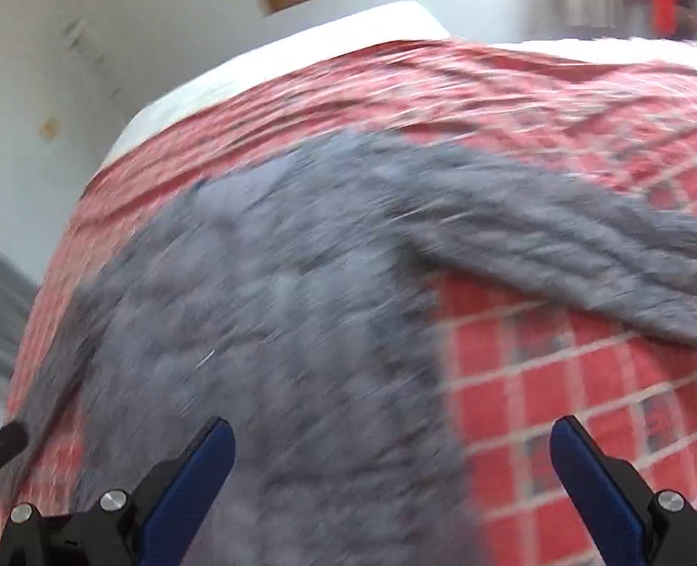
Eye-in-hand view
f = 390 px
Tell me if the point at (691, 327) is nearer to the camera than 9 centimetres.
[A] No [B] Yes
A
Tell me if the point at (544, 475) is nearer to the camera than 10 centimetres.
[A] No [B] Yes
A
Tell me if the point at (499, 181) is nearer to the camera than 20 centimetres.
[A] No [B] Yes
A
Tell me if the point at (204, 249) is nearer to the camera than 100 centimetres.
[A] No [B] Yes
B
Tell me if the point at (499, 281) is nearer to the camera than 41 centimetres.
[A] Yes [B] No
A
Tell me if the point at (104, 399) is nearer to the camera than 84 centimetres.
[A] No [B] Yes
B
